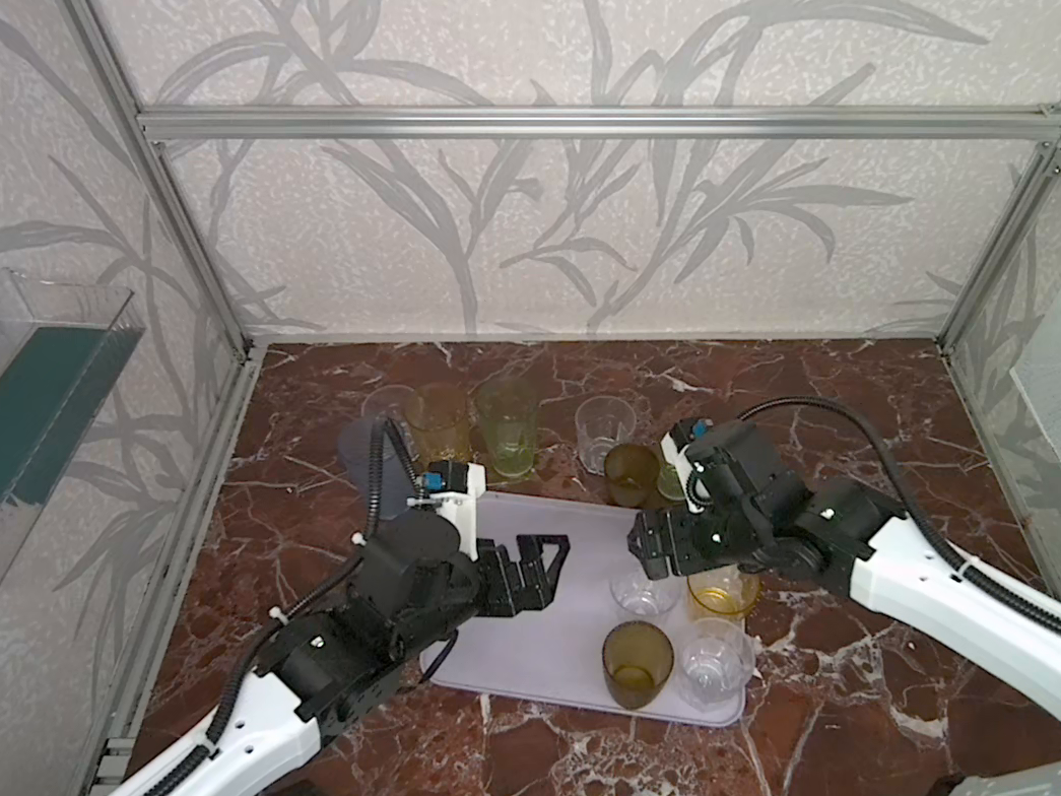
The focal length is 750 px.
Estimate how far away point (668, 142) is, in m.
1.019
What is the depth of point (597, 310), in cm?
124.4
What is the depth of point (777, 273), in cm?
119.4
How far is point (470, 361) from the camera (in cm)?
122.0
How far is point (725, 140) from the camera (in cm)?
102.0
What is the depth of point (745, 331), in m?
1.282
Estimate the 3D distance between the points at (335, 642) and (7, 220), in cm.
58.9
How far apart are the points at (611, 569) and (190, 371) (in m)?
0.723
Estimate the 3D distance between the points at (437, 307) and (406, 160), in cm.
26.9
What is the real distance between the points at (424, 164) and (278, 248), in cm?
27.7
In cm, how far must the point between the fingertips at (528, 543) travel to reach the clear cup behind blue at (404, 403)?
37.0
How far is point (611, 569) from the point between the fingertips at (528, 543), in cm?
15.7
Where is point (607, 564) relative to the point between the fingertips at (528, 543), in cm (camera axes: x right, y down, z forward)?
8.8, 4.6, 12.2
